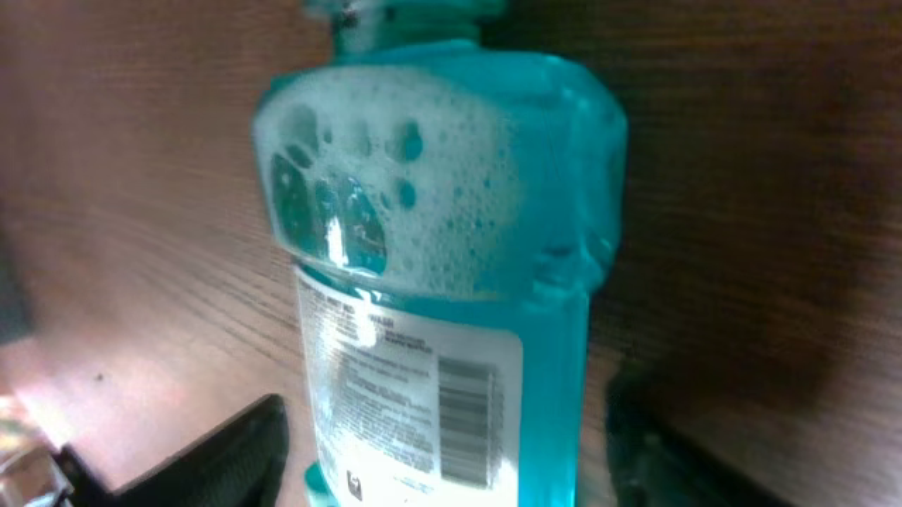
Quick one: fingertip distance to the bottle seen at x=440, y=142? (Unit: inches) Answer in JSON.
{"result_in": 2.3}
